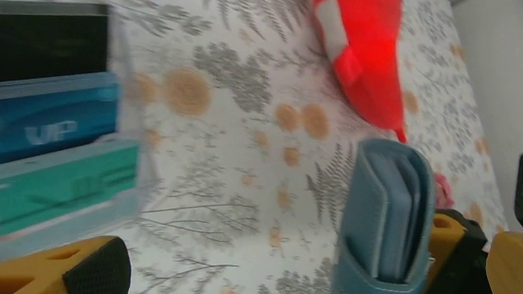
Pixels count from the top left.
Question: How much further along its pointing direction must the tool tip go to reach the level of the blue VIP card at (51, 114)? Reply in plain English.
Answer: To be level with the blue VIP card at (51, 114), the gripper must still advance 10.0 cm.

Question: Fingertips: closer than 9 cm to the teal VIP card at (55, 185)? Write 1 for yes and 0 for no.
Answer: 0

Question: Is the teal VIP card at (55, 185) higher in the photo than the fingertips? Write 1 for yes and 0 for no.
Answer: 1.

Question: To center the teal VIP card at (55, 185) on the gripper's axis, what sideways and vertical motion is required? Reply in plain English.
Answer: To line the gripper up with the teal VIP card at (55, 185) in its own frame, it should move 12.9 cm left and 4.4 cm down.

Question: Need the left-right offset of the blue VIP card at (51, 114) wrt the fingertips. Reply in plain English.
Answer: I need to move sideways to line up with the blue VIP card at (51, 114), and the move is 13.0 cm left.

